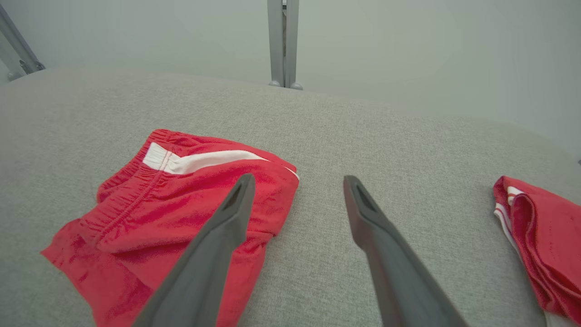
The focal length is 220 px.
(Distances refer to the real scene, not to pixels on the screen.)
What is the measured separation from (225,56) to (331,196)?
2.020 ft

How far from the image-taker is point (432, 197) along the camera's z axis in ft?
0.741

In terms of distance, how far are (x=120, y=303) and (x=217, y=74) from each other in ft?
2.280

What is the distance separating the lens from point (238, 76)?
707mm

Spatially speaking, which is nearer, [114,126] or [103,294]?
[103,294]

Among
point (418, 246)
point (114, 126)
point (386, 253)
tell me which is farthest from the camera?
point (114, 126)

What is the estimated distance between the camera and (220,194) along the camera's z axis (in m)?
0.169

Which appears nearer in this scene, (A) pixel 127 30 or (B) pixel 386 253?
(B) pixel 386 253

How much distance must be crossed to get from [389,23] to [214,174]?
0.576 m

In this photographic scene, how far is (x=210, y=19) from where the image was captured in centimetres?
60.6

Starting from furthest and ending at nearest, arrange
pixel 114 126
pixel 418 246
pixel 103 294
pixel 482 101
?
1. pixel 482 101
2. pixel 114 126
3. pixel 418 246
4. pixel 103 294

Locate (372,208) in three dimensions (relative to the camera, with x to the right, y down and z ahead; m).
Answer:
(0.031, 0.017, 0.086)

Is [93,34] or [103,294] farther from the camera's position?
[93,34]

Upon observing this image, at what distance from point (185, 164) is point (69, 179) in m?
0.157

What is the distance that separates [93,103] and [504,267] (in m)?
0.532

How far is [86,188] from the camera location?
0.222 m

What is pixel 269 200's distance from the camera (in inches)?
6.88

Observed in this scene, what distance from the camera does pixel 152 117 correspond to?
0.999 feet

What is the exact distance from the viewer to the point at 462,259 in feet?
0.603

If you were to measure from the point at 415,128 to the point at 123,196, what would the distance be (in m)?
0.339

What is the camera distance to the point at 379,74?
61.7cm

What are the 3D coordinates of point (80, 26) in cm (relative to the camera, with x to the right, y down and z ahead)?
(-68.1, -44.1, 68.7)

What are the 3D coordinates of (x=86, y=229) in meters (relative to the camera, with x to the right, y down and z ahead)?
(-0.133, 0.043, 0.141)
